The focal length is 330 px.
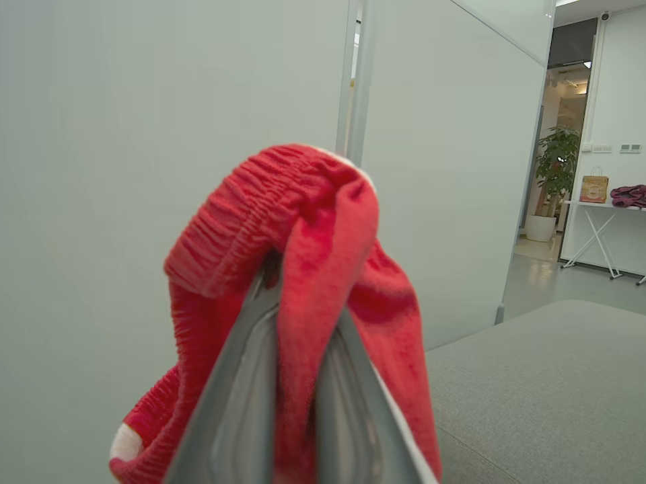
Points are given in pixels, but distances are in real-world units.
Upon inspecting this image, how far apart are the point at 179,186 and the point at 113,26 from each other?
10.03 inches

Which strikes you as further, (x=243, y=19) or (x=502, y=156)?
(x=502, y=156)

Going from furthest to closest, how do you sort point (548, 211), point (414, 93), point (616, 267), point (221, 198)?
point (548, 211)
point (616, 267)
point (414, 93)
point (221, 198)

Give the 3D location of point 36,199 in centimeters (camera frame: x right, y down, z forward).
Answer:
(-40.9, -6.0, 41.4)

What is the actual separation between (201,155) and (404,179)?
1.832 feet

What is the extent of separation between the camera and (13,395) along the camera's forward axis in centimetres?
44.6

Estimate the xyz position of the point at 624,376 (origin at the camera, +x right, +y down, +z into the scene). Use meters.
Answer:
(0.577, 0.258, 0.674)

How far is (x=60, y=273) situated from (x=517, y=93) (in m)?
1.381

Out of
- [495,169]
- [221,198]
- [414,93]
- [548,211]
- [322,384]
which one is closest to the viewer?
[322,384]

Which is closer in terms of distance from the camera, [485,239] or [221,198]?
[221,198]

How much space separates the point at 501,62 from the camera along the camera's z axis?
1054mm

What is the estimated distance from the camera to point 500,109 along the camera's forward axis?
1113 millimetres

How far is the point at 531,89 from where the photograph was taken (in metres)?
1.202

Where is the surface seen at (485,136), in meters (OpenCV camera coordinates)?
(0.519, -0.340, 1.096)

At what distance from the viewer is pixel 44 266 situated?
1.444 feet

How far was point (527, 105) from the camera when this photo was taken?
1.209m

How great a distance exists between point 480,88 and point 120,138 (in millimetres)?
1008

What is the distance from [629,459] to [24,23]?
989 mm

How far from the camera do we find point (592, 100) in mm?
3479

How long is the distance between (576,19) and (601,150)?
143.6 cm

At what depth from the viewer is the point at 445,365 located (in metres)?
0.666

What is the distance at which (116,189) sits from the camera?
481 millimetres

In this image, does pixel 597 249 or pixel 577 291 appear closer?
pixel 577 291
